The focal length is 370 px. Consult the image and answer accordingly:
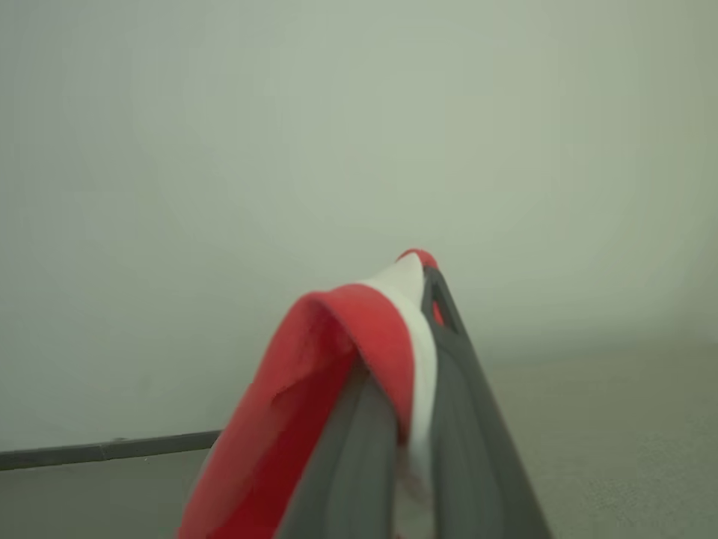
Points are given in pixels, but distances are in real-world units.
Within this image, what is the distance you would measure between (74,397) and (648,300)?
1164mm

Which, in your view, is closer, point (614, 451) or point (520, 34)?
point (614, 451)

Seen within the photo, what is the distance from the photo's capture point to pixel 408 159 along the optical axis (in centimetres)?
57.0

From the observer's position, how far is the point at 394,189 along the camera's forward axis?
59.0 cm

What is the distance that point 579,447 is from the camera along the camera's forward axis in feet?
1.287

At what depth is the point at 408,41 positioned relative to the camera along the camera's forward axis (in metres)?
0.502

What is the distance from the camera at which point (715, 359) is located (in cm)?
52.4

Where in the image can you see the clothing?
(337, 352)

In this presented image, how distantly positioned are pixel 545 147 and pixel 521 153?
1.60 inches

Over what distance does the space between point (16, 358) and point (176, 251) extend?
0.360 metres

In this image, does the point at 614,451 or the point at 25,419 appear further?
the point at 25,419

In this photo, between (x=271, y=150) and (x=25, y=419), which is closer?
(x=271, y=150)

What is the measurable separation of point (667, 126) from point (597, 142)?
4.93 inches

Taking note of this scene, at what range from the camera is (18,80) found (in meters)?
0.492

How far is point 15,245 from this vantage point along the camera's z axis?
58.1 cm

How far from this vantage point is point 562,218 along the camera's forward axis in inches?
24.94

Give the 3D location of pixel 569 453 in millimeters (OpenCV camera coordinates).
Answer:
(242, 212, 387)

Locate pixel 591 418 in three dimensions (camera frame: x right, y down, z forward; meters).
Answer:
(0.298, 0.190, 0.431)
